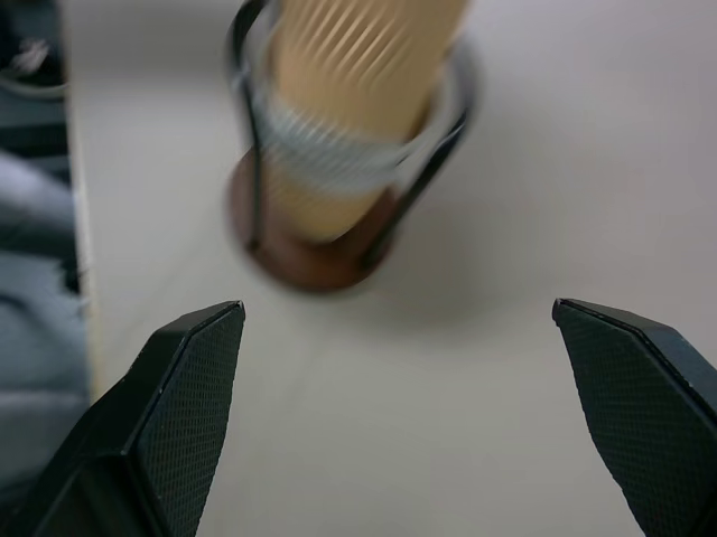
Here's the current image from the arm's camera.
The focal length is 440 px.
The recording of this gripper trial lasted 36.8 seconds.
50 cm: is the holder near (308,242) farther than that from the camera?
no
For this image, determine the depth of the spot at (605,442). [cm]
The spot at (605,442) appears at a camera distance of 8.1 cm.
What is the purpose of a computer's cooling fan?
A cooling fan moves air through the computer to carry heat away from its components.
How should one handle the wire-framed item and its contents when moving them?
Grip gently and keep upright.
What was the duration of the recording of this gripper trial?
The recording lasted 36.8 seconds.
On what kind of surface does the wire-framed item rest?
It rests on a plain, pale, flat surface that resembles a tabletop.
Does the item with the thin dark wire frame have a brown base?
Yes, it does.
